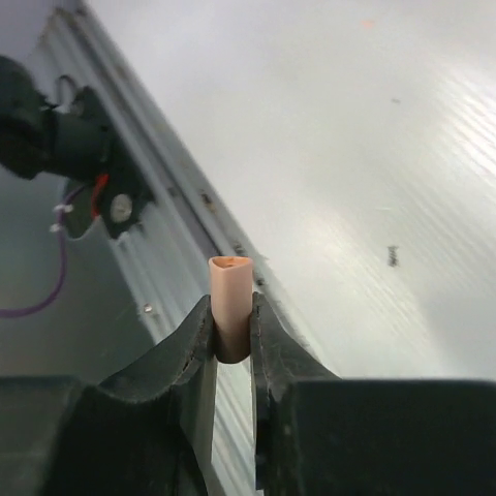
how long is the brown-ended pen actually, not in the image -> It's about 3.3 centimeters long.
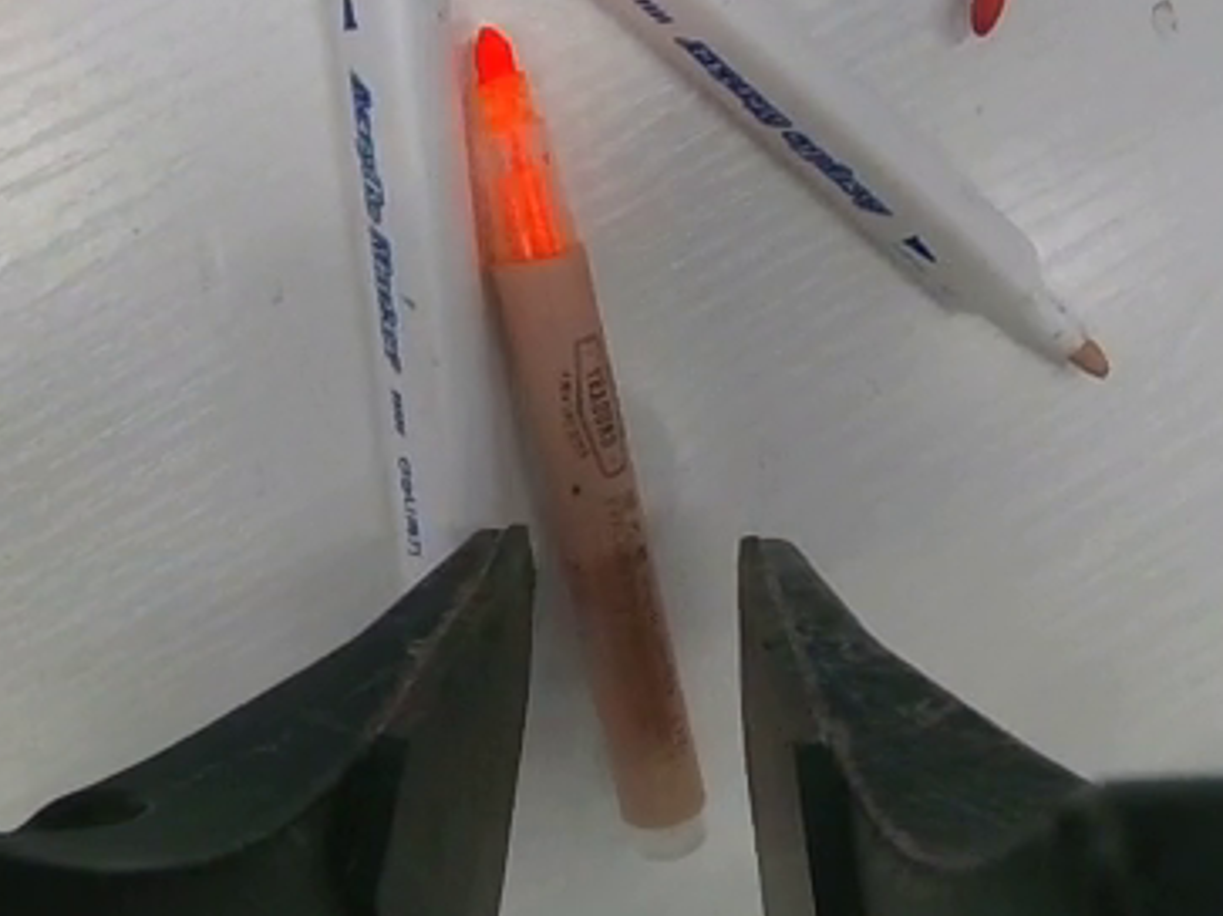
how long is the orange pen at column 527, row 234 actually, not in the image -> It's about 11.2 centimeters long.
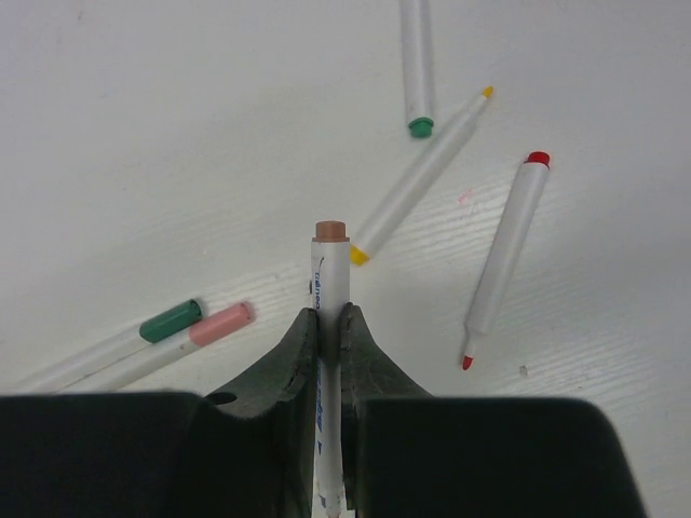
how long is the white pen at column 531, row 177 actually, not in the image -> It's about 11.3 centimeters long.
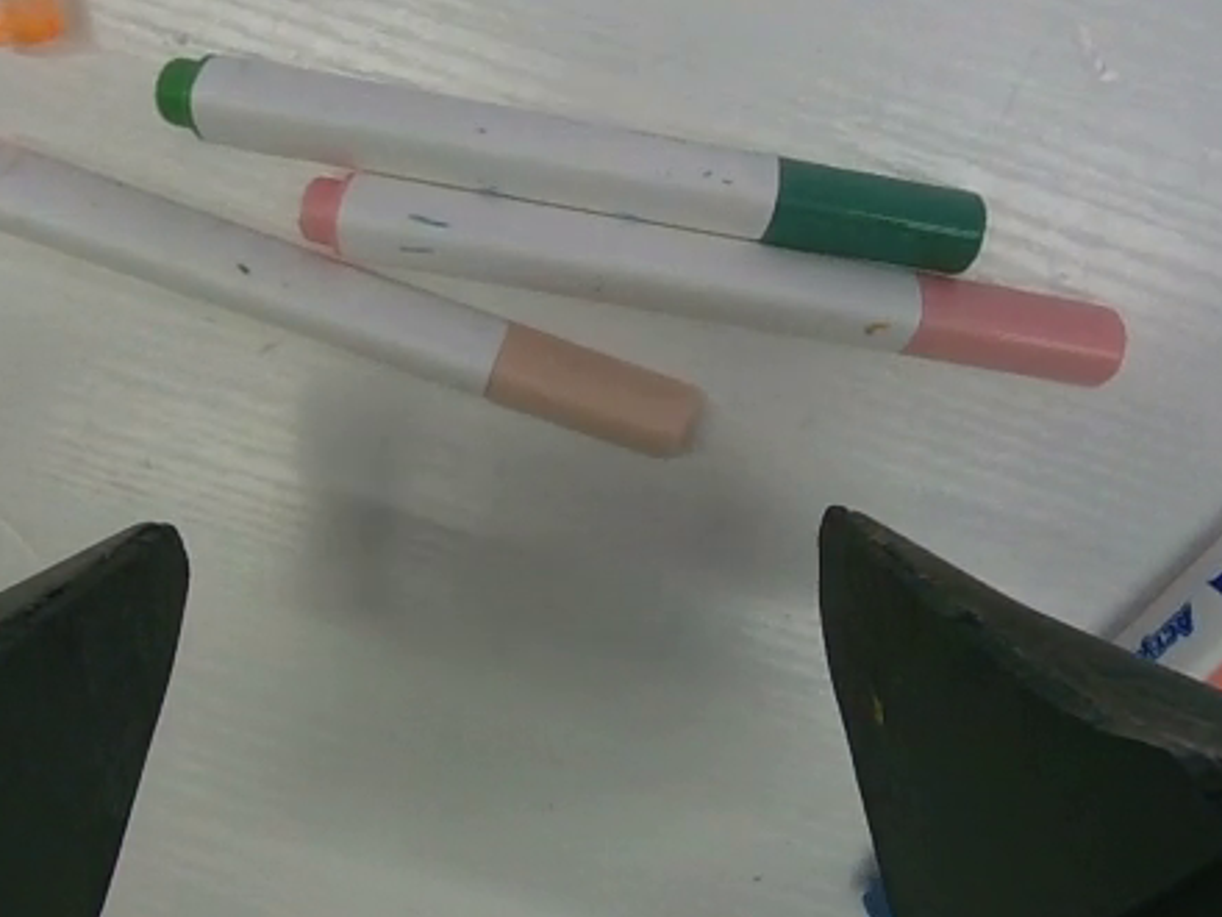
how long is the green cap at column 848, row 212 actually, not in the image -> It's about 3.0 centimeters long.
